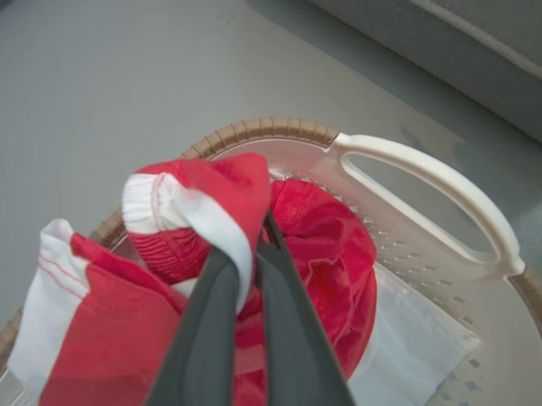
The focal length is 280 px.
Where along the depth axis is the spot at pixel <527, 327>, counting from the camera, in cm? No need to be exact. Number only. 15
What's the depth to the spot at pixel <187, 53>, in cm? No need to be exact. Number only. 37
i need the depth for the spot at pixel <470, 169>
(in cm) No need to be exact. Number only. 38
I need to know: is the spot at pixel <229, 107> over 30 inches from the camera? Nope.
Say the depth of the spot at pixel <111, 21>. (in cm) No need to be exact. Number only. 37
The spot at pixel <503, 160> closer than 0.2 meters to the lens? Nope.
